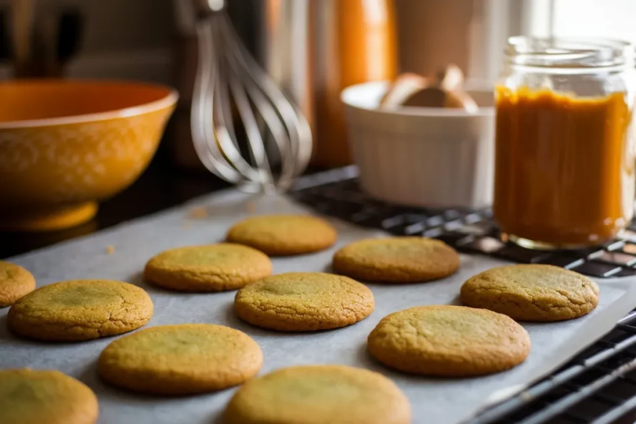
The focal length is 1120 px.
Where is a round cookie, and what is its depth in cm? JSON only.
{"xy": [181, 359], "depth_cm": 44.2}
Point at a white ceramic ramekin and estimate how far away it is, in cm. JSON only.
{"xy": [422, 149], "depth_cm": 63.1}
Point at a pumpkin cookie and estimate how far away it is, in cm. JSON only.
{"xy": [449, 341], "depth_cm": 45.3}
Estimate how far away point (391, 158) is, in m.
0.643
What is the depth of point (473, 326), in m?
0.467
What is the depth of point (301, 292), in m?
0.508
